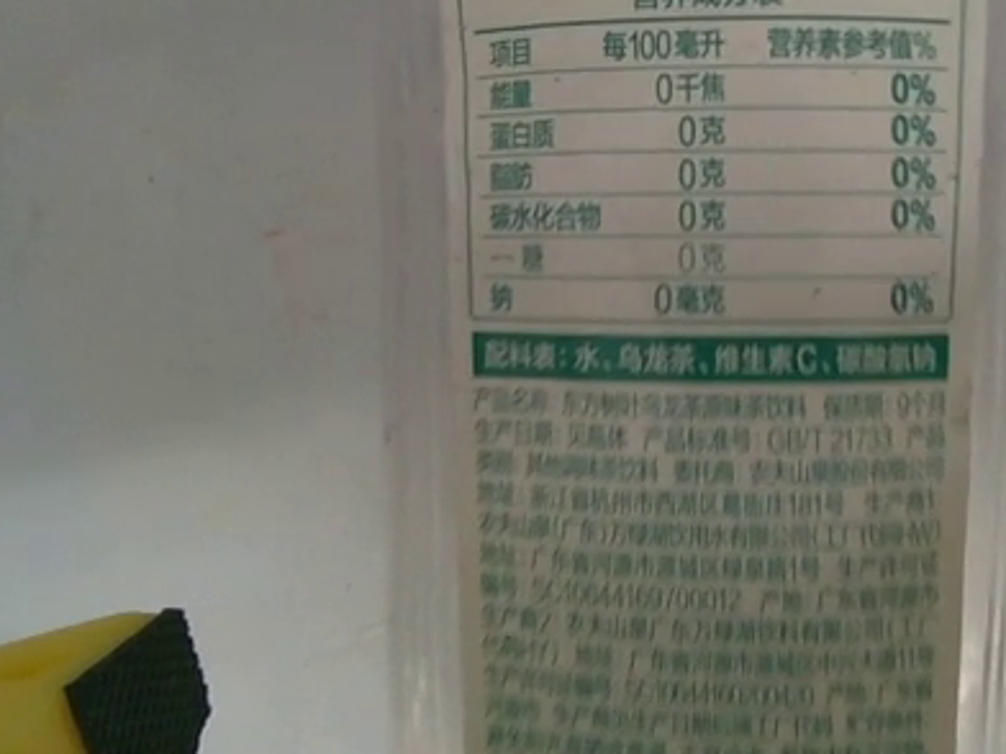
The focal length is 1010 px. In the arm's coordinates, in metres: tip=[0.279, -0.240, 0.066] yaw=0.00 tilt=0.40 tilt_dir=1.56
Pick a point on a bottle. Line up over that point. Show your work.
Bottle: pixel (709, 96)
Going straight down, the gripper lands at: (662, 661)
Offset right in the image ≈ 0.005 m
Offset up in the image ≈ 0.050 m
Image right, in the arm's axes = (cos(yaw), sin(yaw)) = (cos(0.00), sin(0.00)) = (1.000, 0.000)
Image up, in the arm's axes = (-sin(yaw), cos(yaw)) = (0.000, 1.000)
Move = offset right × image right + offset up × image up = 0.005 × (1.000, 0.000) + 0.050 × (0.000, 1.000) = (0.005, 0.050) m
New position = tip + move = (0.279, -0.240) + (0.005, 0.050) = (0.284, -0.190) m
Distance to move = √(0.005² + 0.050²) = 0.050 m
Lined up before the move (within 0.02 m)? 0.050 ≥ 0.02, so no
